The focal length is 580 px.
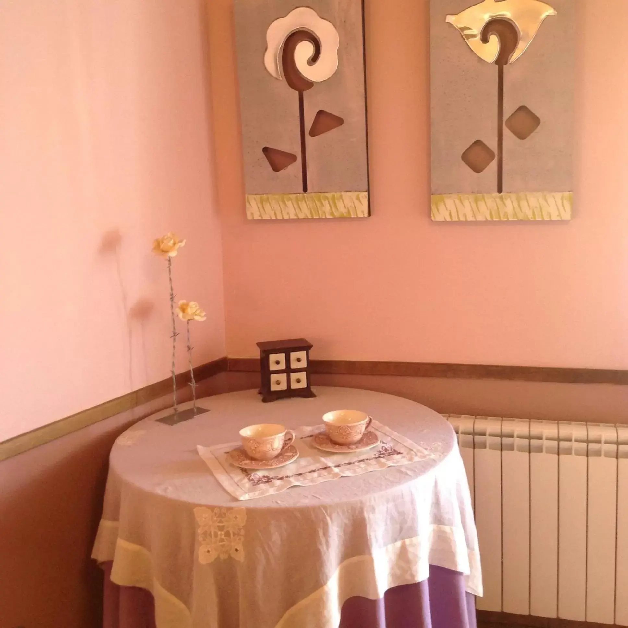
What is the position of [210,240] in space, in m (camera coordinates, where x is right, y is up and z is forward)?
(-0.40, 0.28, 2.21)

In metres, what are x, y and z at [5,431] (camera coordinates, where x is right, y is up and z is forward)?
(-0.75, -0.28, 1.41)

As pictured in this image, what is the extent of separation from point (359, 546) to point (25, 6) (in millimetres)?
1506

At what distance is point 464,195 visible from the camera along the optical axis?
1.94m

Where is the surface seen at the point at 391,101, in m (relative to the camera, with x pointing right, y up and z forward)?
(0.27, 0.74, 2.01)

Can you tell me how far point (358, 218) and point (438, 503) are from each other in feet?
3.52

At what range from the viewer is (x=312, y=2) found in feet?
6.55

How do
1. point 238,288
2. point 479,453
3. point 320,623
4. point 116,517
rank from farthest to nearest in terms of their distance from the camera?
point 238,288 > point 479,453 > point 116,517 > point 320,623

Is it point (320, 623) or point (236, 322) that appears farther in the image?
point (236, 322)

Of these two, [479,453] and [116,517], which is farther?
[479,453]

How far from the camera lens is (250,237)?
2.23m

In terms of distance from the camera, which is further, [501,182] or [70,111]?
[501,182]

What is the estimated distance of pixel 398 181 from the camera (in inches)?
80.3

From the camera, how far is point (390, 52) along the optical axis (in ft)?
6.52

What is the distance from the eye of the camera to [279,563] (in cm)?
119

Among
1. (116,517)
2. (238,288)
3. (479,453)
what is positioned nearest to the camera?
(116,517)

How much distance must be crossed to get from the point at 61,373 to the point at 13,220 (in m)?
0.42

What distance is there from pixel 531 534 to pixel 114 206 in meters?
1.67

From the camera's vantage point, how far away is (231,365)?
2.33 meters

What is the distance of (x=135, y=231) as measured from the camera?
5.95ft

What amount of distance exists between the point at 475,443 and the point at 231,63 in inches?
63.8

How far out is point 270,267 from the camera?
2.22 meters

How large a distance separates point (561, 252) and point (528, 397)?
51 centimetres
